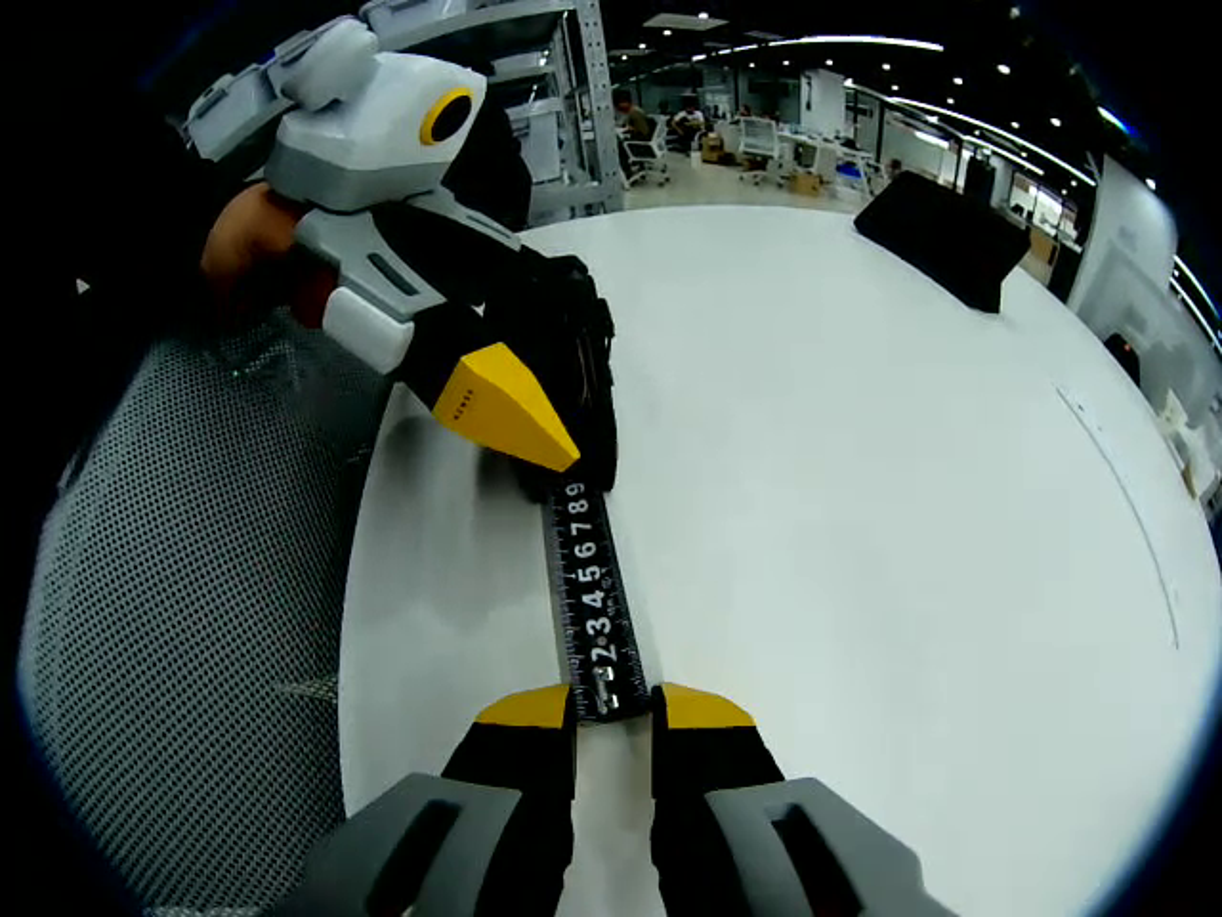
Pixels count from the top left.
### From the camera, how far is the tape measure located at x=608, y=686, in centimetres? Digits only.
10.5

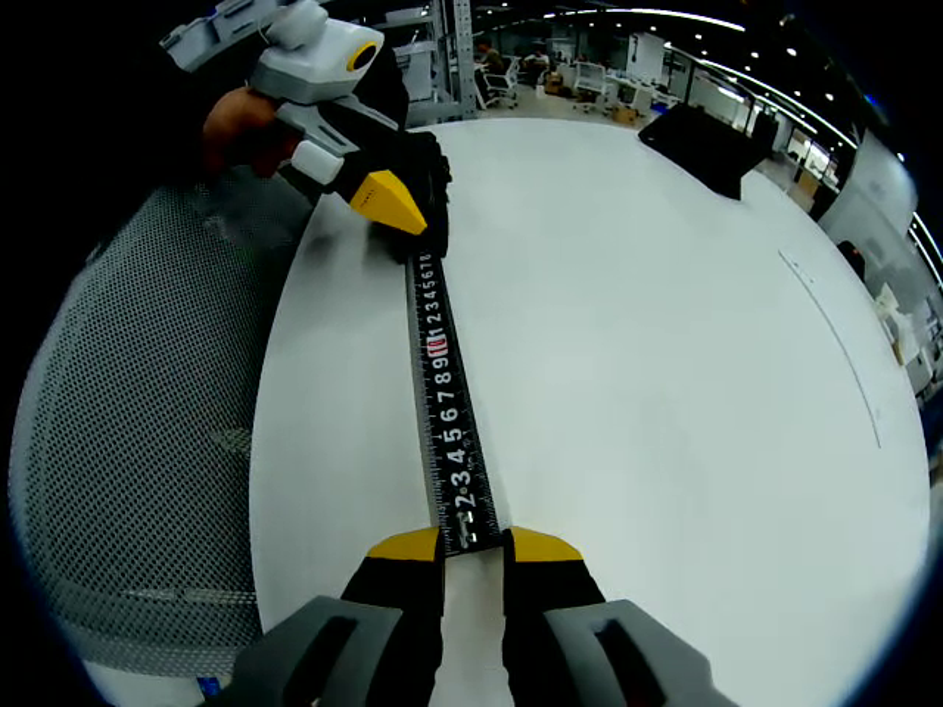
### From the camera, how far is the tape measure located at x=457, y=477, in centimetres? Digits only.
11.7

